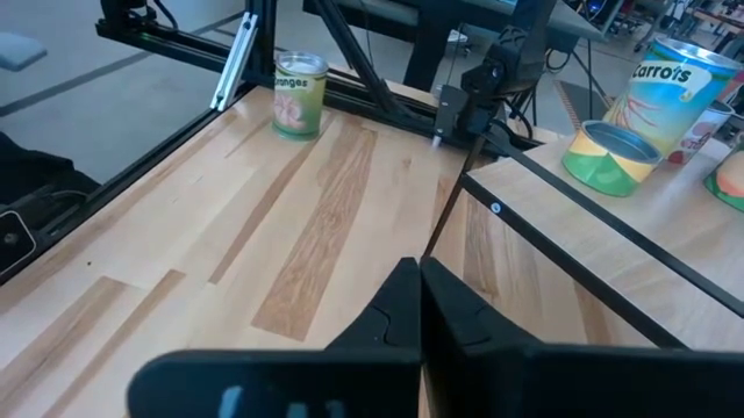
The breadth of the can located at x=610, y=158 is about 6 cm.
